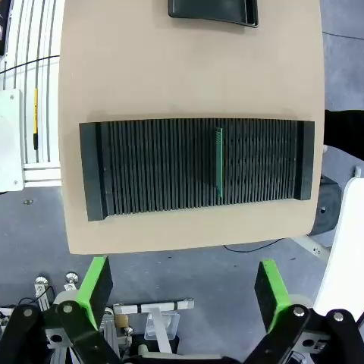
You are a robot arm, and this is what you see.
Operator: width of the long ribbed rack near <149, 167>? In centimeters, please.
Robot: 17.9 centimeters
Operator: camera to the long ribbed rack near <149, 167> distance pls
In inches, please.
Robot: 19.9 inches
